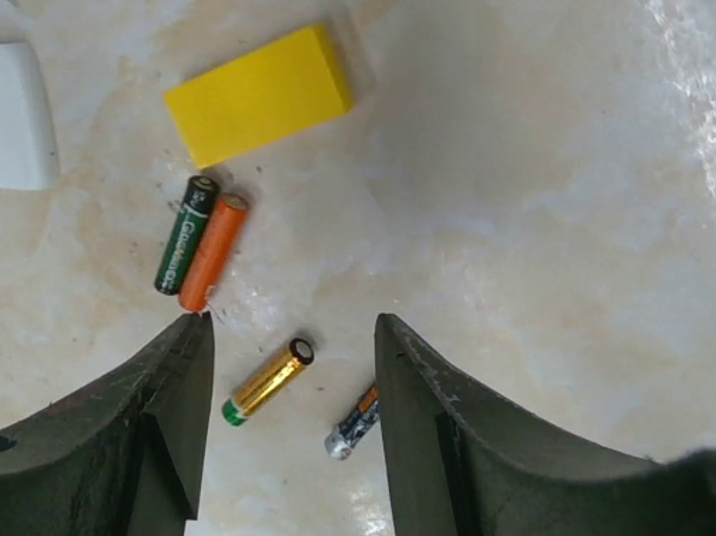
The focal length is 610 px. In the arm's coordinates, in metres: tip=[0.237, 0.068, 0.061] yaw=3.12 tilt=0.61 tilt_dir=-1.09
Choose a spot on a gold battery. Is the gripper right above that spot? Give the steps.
Gold battery: at (290, 361)
Where the gripper would land: (342, 254)
Gap right in the image ≈ -0.014 m
Gap up in the image ≈ -0.037 m
Image right, in the arm's axes = (cos(yaw), sin(yaw)) = (cos(3.12), sin(3.12)) = (-1.000, 0.022)
Image up, in the arm's axes = (-sin(yaw), cos(yaw)) = (-0.022, -1.000)
Move = gap right × image right + gap up × image up = -0.014 × (-1.000, 0.022) + (-0.037) × (-0.022, -1.000) = (0.015, 0.037) m
Target = tip + move = (0.237, 0.068) + (0.015, 0.037) = (0.252, 0.105) m
Length of the move = √(0.015² + 0.037²) = 0.040 m
Lined up (within 0.02 m)? 0.040 ≥ 0.02, so no
